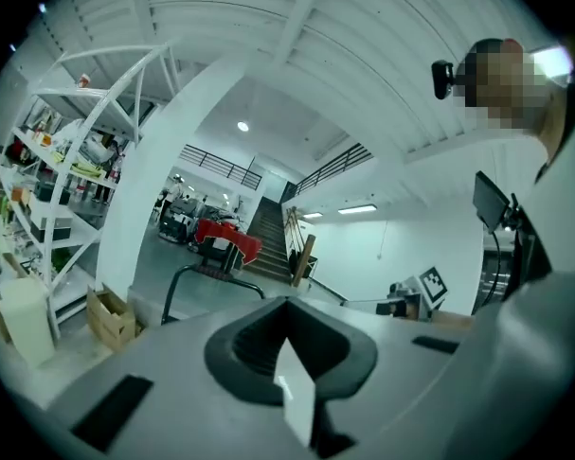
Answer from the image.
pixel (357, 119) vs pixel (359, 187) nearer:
Pixel (357, 119)
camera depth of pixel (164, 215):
8 feet
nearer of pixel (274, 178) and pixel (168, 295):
Pixel (168, 295)
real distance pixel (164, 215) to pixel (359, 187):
13 feet
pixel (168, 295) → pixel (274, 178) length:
28 feet
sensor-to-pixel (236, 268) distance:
9 feet
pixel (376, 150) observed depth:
5 feet
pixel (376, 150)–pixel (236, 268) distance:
10 feet
